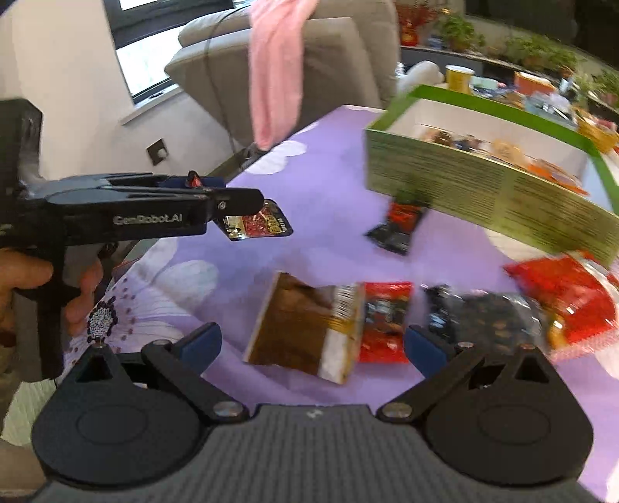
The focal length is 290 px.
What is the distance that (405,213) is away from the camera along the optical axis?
0.241m

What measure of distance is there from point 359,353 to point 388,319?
0.095 ft

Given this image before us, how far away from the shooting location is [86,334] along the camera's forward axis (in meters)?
0.202

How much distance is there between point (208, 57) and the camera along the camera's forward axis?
51.0cm

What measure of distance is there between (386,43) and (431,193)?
0.452 meters

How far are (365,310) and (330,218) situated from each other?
111 millimetres

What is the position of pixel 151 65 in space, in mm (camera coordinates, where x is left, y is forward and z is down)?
(680, 873, -807)

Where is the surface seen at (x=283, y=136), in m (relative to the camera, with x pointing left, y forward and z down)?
(0.058, 0.546, -0.244)

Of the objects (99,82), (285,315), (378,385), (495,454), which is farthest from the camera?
(99,82)

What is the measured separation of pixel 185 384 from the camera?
0.205ft

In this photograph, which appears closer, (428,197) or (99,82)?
(428,197)

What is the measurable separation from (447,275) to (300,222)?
0.457ft

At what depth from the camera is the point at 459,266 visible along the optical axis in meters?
0.211

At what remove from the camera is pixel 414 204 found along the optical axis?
255 mm

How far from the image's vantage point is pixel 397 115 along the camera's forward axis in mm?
297

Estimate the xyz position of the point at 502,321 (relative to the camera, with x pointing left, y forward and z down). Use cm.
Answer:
(-11.5, 14.4, 3.9)

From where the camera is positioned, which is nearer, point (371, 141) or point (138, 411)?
point (138, 411)

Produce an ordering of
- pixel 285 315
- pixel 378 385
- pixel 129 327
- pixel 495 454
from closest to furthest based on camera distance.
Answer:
pixel 495 454, pixel 378 385, pixel 285 315, pixel 129 327

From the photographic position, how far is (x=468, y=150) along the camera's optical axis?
0.955ft

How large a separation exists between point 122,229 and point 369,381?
0.156 m

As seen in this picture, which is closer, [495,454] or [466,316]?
[495,454]

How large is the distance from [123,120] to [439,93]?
99.6cm

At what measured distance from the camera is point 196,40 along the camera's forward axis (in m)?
0.546
